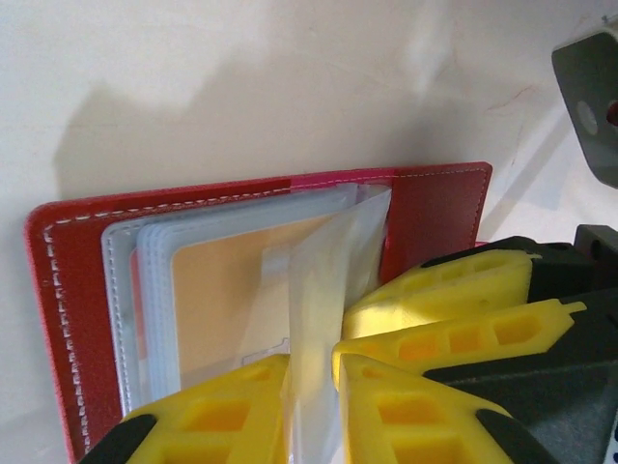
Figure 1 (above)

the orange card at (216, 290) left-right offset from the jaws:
Left 23 mm
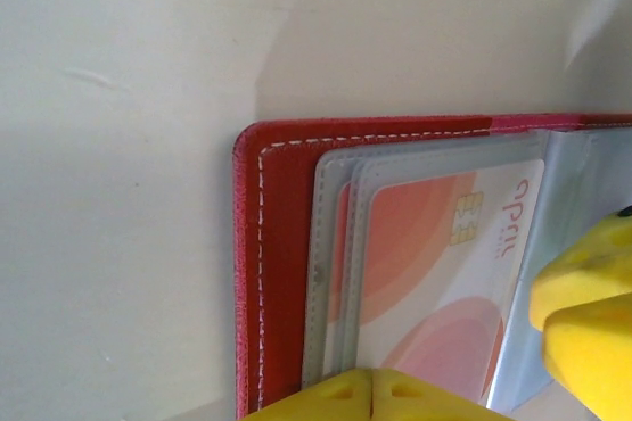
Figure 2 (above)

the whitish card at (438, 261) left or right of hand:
Right
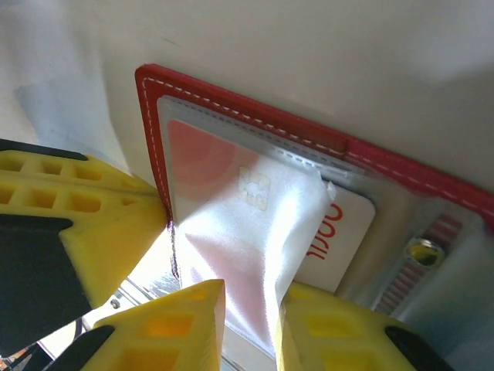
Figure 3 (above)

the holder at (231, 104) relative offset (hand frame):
Left 4 mm, up 58 mm, forward 1 mm
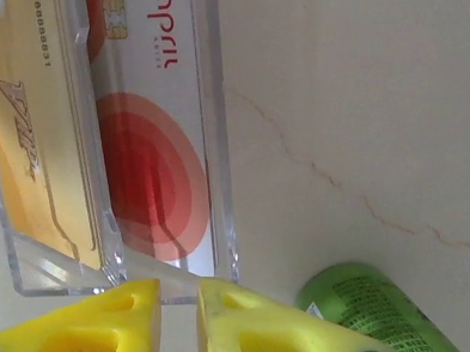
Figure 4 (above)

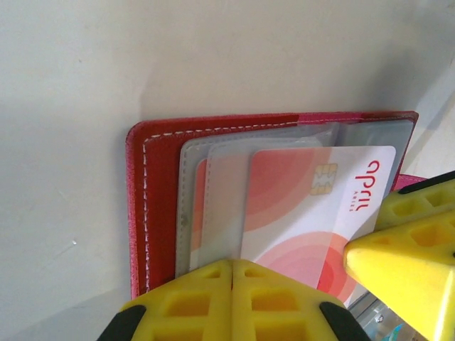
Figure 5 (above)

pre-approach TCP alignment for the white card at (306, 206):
Right 26 mm, up 18 mm
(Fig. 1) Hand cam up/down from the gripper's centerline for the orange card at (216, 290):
Up
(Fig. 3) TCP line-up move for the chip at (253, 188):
Right 1 mm, up 38 mm
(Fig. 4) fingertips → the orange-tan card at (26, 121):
77 mm
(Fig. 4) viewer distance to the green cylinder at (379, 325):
168 mm
